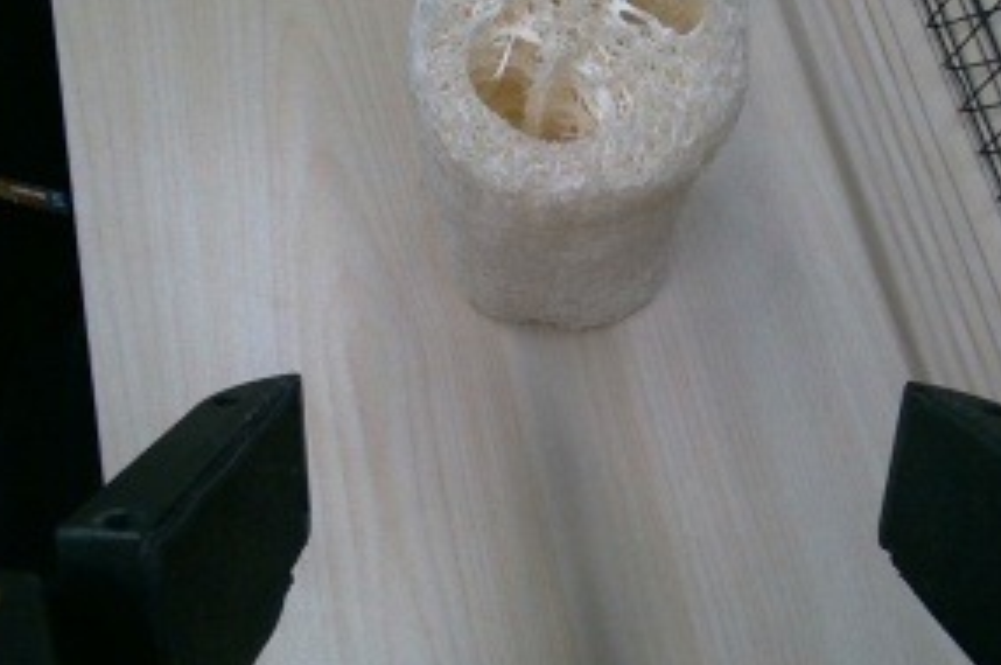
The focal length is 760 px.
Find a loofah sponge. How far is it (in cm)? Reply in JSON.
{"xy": [575, 50], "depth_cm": 12.6}
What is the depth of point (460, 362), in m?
0.196
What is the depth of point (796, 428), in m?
0.191
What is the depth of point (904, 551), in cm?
9.4
